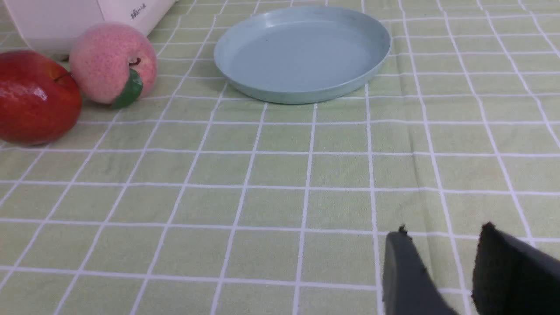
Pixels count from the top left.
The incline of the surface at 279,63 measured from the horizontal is 1 degree.
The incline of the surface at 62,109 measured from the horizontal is 85 degrees.
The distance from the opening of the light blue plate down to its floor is 1.4 centimetres.
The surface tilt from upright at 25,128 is 9 degrees.
